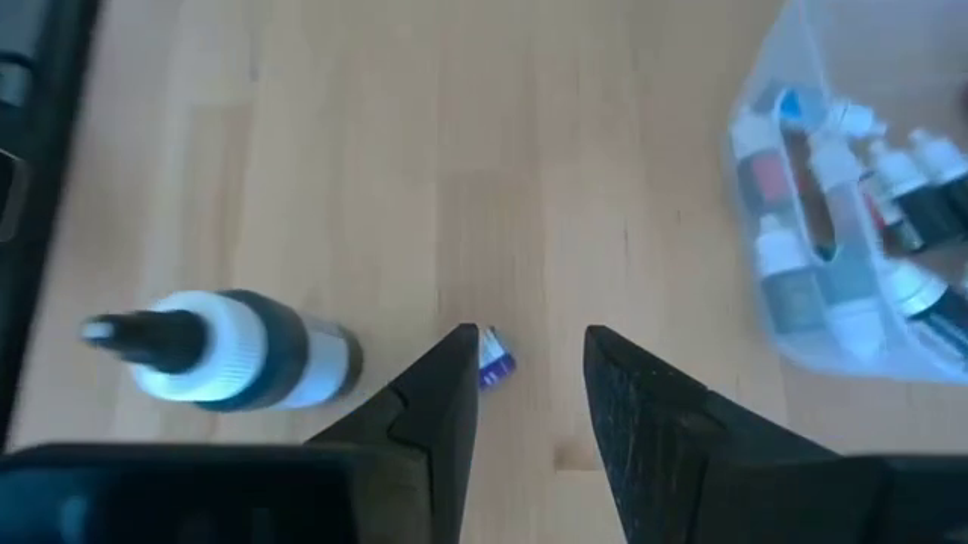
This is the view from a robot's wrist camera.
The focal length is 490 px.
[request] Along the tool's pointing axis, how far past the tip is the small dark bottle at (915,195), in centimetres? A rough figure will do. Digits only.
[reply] 10
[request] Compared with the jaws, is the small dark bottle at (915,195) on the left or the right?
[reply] right
